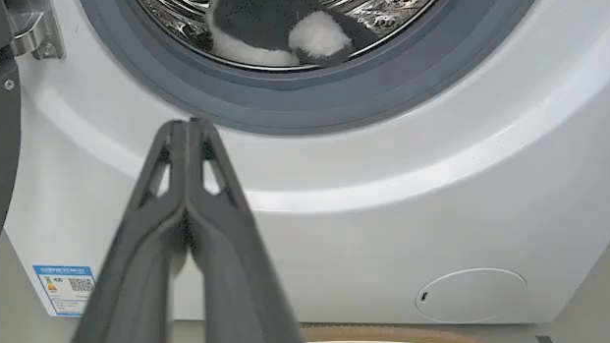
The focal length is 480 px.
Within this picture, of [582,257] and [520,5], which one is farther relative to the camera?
[582,257]

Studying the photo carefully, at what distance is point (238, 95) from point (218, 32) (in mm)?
137

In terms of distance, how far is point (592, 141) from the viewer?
0.445m

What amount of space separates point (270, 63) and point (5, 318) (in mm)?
497

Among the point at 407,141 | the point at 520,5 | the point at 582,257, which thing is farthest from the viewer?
the point at 582,257

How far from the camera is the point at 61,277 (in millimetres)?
534

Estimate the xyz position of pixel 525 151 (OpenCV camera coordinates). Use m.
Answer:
(0.175, -0.019, 0.448)

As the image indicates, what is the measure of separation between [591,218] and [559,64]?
0.176 meters

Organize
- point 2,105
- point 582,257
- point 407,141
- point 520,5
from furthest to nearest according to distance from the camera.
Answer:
point 582,257 > point 407,141 > point 520,5 > point 2,105

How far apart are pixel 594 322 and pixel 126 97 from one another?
2.062 feet

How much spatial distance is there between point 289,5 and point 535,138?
260 mm

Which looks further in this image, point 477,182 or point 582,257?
point 582,257

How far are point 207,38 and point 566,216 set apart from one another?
1.272 feet

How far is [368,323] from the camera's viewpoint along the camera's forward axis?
24.97 inches

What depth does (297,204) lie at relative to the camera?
479mm

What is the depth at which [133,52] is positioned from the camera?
360 millimetres

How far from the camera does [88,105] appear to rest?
391 millimetres

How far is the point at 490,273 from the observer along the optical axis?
0.570 metres

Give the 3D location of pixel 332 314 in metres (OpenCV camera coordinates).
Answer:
(0.026, 0.164, 0.612)

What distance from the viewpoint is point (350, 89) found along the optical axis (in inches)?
17.31

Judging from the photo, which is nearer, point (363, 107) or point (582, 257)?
point (363, 107)

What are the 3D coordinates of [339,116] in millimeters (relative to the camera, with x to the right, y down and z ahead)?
(27, -47, 428)

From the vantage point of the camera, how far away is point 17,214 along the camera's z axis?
0.452 m
